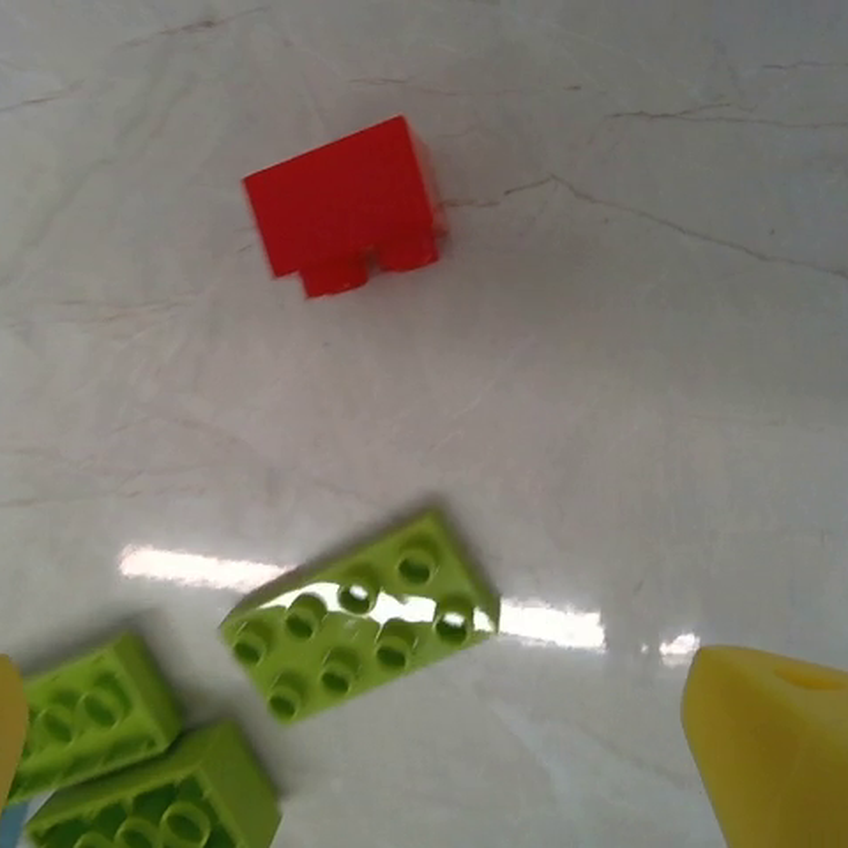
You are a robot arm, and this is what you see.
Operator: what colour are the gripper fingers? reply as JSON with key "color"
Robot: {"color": "yellow"}
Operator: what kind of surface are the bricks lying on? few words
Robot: shiny grey marble-look surface
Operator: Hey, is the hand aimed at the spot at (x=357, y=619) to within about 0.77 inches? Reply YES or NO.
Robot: NO.
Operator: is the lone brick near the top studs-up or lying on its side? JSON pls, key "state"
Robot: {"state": "on its side"}
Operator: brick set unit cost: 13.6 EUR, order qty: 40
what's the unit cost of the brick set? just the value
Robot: 13.6 EUR
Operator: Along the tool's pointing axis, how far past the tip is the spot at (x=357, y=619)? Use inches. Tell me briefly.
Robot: Close to 2.4 inches.
